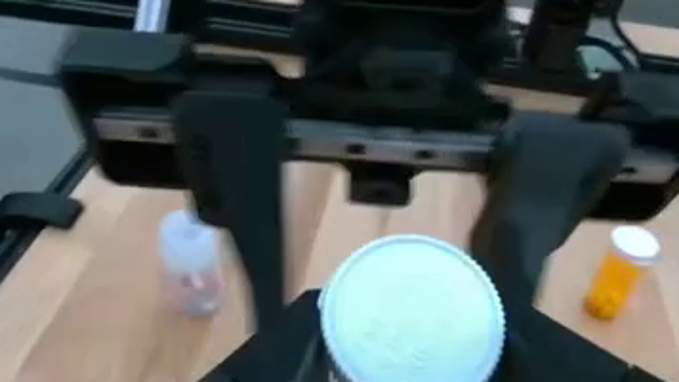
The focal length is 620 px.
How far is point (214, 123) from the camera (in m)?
0.15
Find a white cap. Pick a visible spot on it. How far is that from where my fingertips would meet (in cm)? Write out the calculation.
Where the fingertips would meet: pixel (397, 310), depth ~ 10.9 cm
White cap: pixel (414, 327), depth ~ 9.1 cm
Ahead = object depth - fingertip depth = 9.1 - 10.9 = -1.8 cm
Right of the fingertips ~ 0.1 cm
Down from the fingertips ~ 0.0 cm
Distance = sqrt(ahead**2 + right**2 + down**2) = sqrt((-1.8)**2 + 0.1**2 + 0.0**2) = 1.8 cm
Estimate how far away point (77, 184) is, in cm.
45.5
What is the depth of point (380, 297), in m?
0.09
